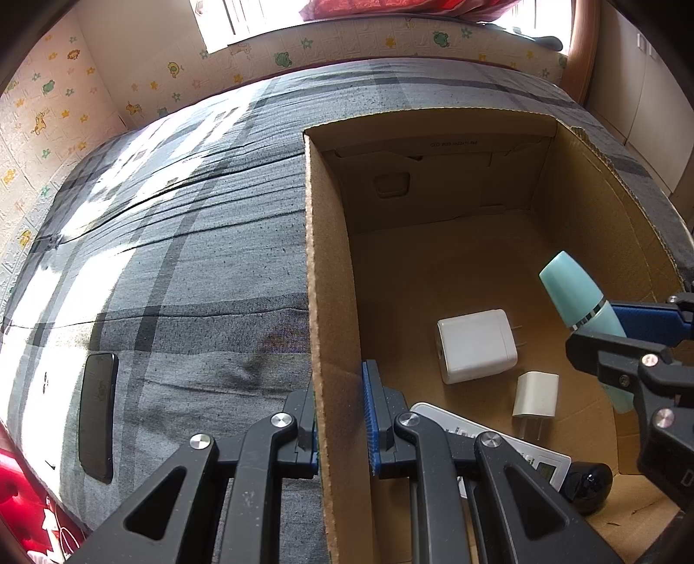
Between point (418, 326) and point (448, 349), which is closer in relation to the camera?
point (448, 349)

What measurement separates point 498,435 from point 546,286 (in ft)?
0.255

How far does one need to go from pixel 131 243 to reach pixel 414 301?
1.368 ft

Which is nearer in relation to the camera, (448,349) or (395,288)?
(448,349)

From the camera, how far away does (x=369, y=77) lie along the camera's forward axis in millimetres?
492

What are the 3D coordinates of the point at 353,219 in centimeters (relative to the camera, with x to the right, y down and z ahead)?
(1.0, -7.0, 22.7)

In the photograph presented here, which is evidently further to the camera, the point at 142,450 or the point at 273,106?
the point at 273,106

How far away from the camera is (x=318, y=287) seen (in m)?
0.098

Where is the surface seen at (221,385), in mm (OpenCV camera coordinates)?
(-97, 69, 192)

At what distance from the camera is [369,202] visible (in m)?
0.213

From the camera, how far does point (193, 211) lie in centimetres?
32.3

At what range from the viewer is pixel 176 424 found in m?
0.178

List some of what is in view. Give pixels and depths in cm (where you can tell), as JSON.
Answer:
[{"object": "dark phone", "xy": [98, 417]}, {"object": "large white charger", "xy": [475, 345], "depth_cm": 15.2}, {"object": "small white charger", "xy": [536, 395], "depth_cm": 13.0}, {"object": "open cardboard box", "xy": [323, 243], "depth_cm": 11.7}]

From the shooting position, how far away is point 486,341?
0.152 meters

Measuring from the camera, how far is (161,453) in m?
0.164

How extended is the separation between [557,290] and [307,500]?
0.622 ft

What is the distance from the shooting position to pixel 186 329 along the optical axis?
225 millimetres

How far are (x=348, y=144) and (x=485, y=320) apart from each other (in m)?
0.152
